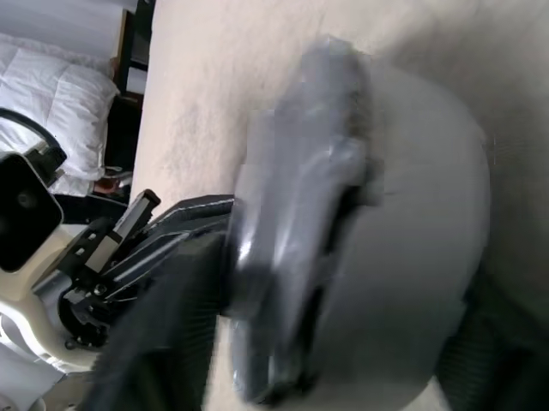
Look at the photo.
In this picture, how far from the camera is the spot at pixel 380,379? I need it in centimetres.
6.8 cm
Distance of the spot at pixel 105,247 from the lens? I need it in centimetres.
14.8 cm
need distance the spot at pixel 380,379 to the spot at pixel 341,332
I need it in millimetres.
16 mm
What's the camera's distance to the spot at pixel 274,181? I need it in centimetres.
7.2 cm
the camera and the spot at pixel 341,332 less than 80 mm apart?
yep
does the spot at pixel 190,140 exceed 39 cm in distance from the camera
nope
